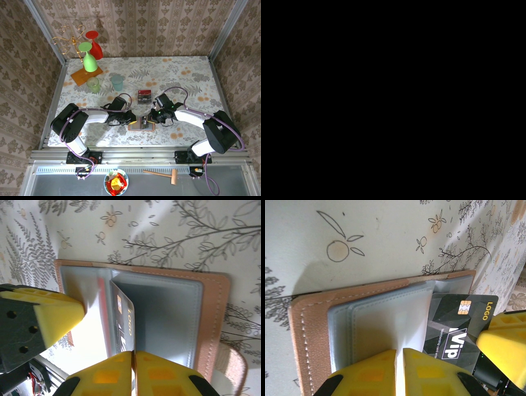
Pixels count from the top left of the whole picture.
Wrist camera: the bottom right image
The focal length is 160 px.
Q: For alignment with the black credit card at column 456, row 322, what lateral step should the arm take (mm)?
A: right 42mm
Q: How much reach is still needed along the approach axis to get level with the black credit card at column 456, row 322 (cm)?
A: 2.8cm
